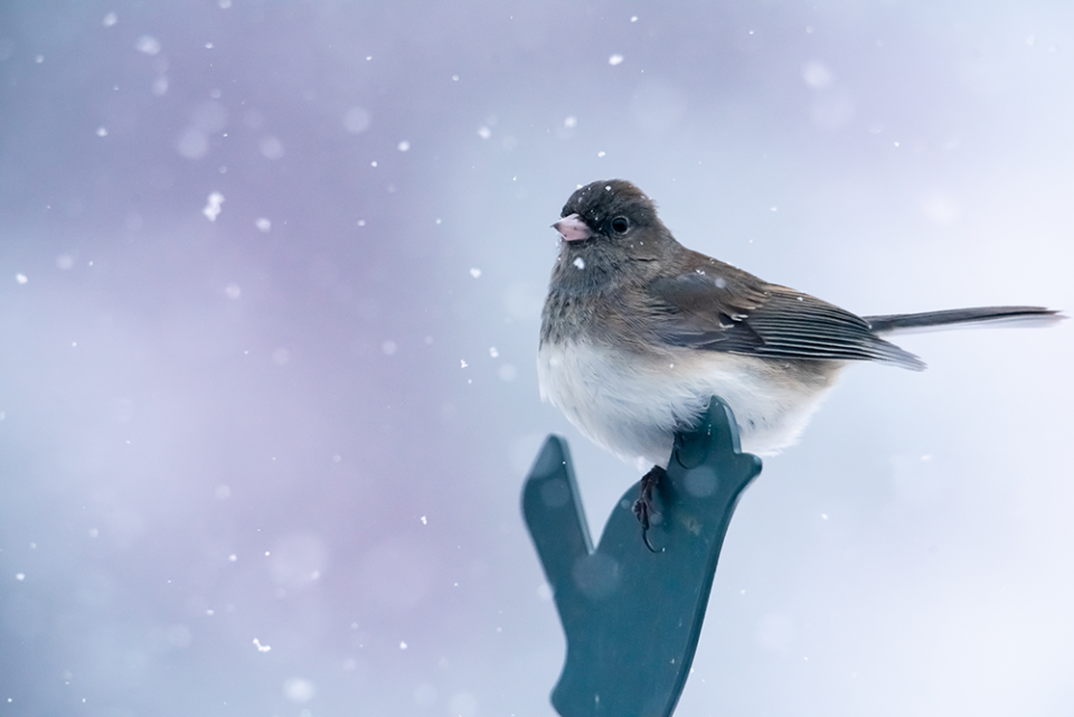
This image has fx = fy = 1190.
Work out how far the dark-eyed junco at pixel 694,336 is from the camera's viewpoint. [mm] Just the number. 302
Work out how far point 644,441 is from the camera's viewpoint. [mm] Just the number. 289
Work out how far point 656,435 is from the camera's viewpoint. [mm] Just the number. 286
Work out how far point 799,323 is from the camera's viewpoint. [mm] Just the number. 321
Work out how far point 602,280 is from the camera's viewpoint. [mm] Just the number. 318
